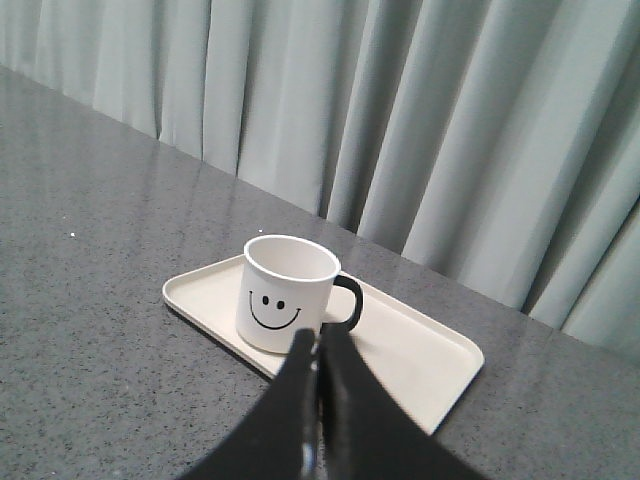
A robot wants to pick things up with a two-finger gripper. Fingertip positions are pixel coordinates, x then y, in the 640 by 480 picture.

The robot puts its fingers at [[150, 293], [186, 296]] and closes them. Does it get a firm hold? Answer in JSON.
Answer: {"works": true}

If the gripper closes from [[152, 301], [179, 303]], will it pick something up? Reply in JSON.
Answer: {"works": true}

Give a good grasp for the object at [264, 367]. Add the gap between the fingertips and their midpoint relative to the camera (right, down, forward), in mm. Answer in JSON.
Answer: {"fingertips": [[144, 307], [198, 311]], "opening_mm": 52, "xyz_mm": [-146, 82, 497]}

